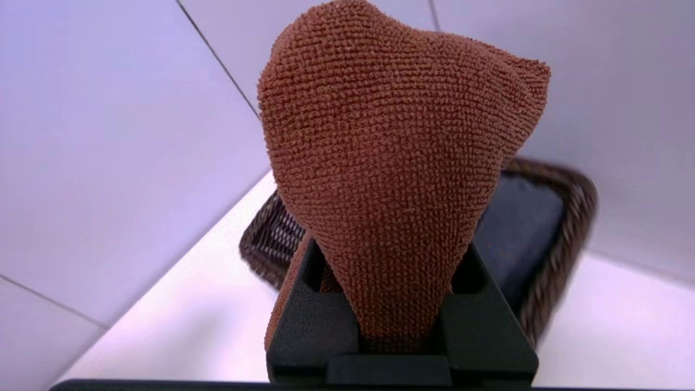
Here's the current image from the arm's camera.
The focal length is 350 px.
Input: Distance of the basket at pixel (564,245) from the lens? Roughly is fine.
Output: 23 centimetres
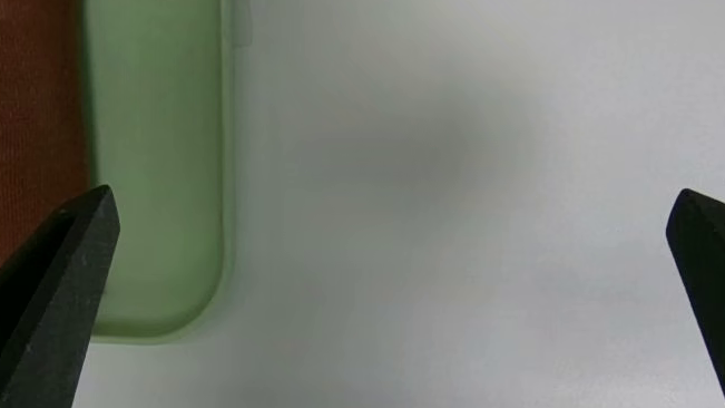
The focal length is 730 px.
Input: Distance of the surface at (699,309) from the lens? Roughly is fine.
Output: 12 centimetres
